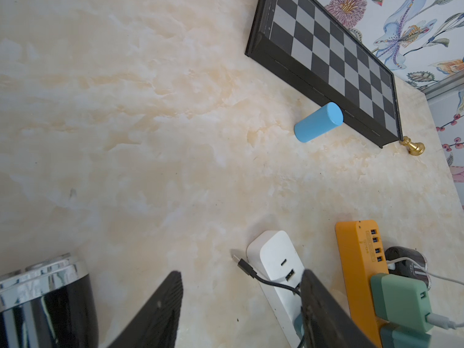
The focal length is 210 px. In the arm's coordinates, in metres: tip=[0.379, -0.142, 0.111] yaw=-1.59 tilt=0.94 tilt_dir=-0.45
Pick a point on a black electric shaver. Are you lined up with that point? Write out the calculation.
Black electric shaver: at (23, 308)
Spot straight below the gripper: (185, 266)
Gap right in the image ≈ -0.090 m
Gap up in the image ≈ -0.012 m
Image right, in the arm's axes = (cos(yaw), sin(yaw)) = (cos(-1.59), sin(-1.59)) = (-0.019, -1.000)
Image up, in the arm's axes = (-sin(yaw), cos(yaw)) = (1.000, -0.019)
Move = gap right · image right + gap up · image up = -0.090 · (-0.019, -1.000) + (-0.012) · (1.000, -0.019) = (-0.010, 0.090) m
New position = tip + move = (0.379, -0.142) + (-0.010, 0.090) = (0.369, -0.052) m
Distance to move = √((-0.010)² + 0.090²) = 0.091 m
Lined up (within 0.02 m)? 0.091 ≥ 0.02, so no
